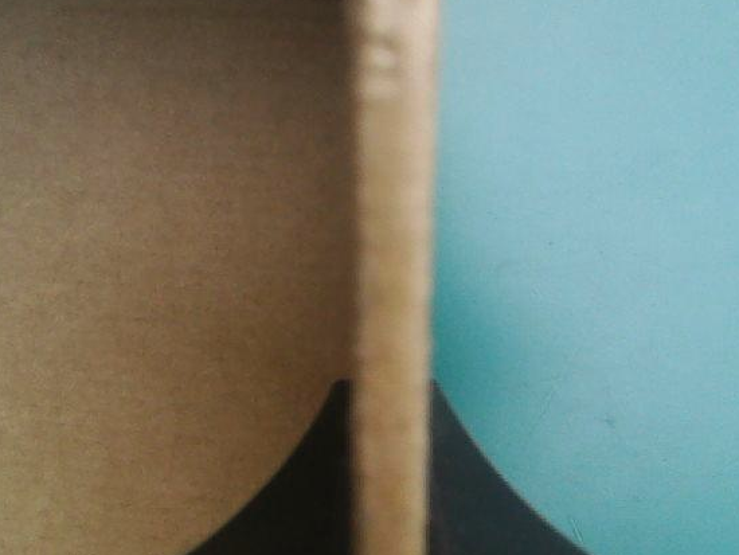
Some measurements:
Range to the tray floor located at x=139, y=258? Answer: Roughly 16.4 cm.
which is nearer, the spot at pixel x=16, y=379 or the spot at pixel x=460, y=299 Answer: The spot at pixel x=16, y=379.
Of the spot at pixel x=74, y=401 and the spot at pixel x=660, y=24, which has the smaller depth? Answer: That's the spot at pixel x=74, y=401.
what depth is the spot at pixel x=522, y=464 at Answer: Around 22.4 cm.
